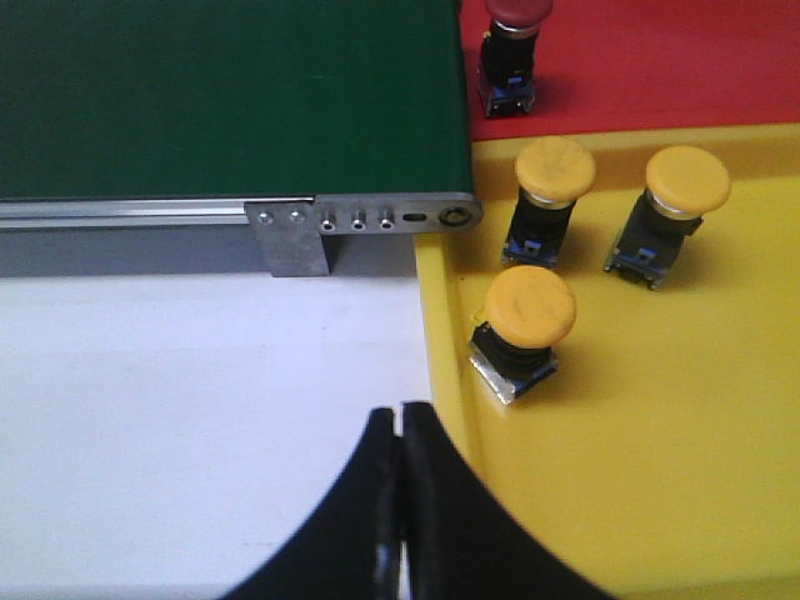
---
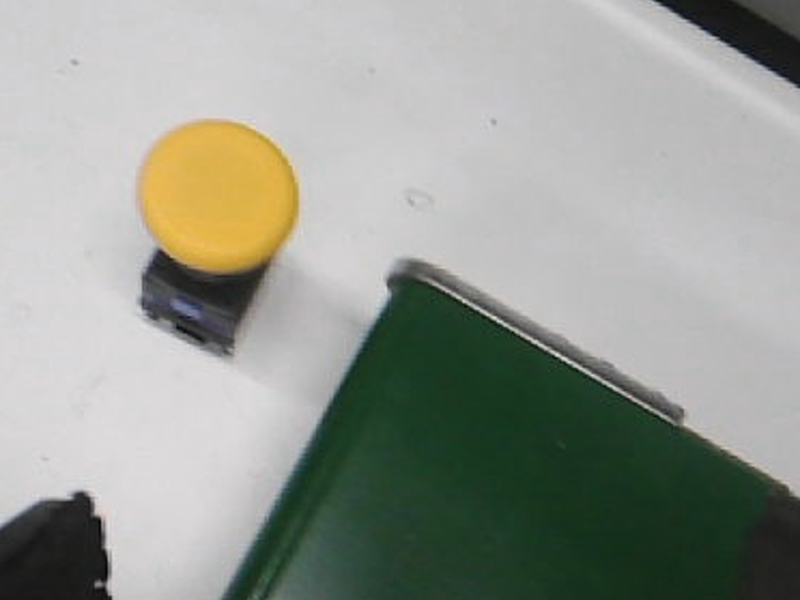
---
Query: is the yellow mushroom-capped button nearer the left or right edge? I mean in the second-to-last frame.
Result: right
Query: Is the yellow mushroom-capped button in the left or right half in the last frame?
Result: left
